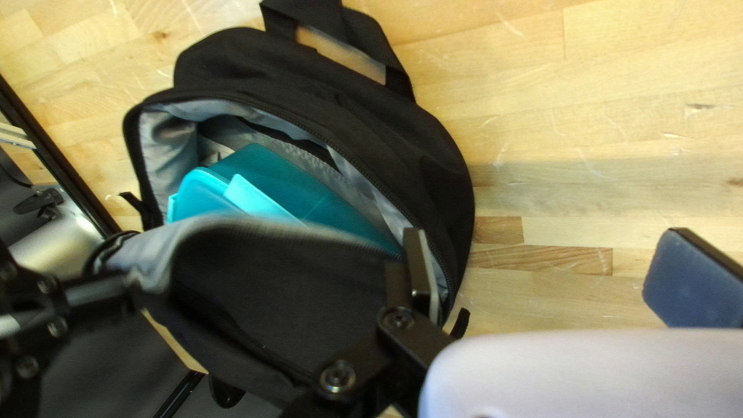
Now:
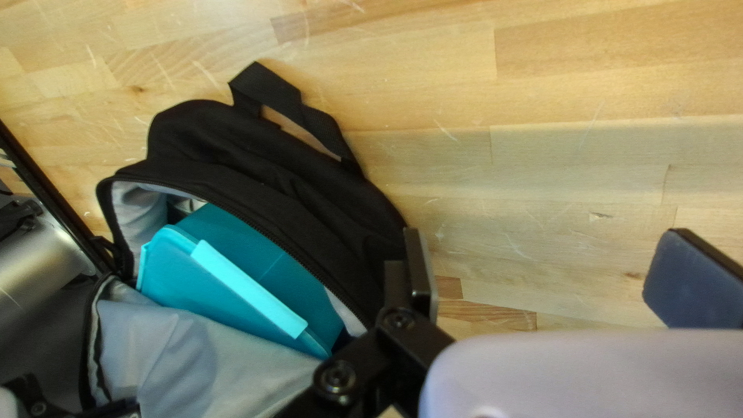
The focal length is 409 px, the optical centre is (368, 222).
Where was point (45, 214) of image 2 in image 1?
[66, 202]
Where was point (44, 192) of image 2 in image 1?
[64, 175]
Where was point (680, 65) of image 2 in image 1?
out of view
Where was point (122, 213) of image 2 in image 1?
[151, 156]
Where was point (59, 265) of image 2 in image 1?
[79, 254]
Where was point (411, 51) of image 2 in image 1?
out of view
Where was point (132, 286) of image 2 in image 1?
hidden
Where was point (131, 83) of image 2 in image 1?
[154, 29]
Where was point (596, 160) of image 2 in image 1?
[697, 32]
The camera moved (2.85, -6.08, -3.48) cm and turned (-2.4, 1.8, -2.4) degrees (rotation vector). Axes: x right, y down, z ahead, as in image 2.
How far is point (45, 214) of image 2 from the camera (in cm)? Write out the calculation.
Same point in image 1: (66, 202)
Lens distortion: small
With the camera's turn undone = (66, 202) rotated by (2.4, -1.8, 2.4) degrees = (46, 171)
Parallax in y = 171 - 214 = -43 px
Pixels from centre = 171 - 222 = -51 px
Depth = (focal length × move down - pixels from centre × move ahead) / parallax = (409 × (-6.08) - (-51) × (-3.48)) / (-43) = (-2486.72 - 177.48) / (-43) = -2664.2 / (-43) = 62.0 cm
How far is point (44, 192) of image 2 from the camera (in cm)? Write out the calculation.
Same point in image 1: (64, 175)
Lens distortion: small
With the camera's turn undone = (64, 175) rotated by (2.4, -1.8, 2.4) degrees = (44, 143)
Parallax in y = 143 - 192 = -49 px
Pixels from centre = 143 - 222 = -79 px
Depth = (focal length × move down - pixels from centre × move ahead) / parallax = (409 × (-6.08) - (-79) × (-3.48)) / (-49) = (-2486.72 - 274.92) / (-49) = -2761.64 / (-49) = 56.4 cm
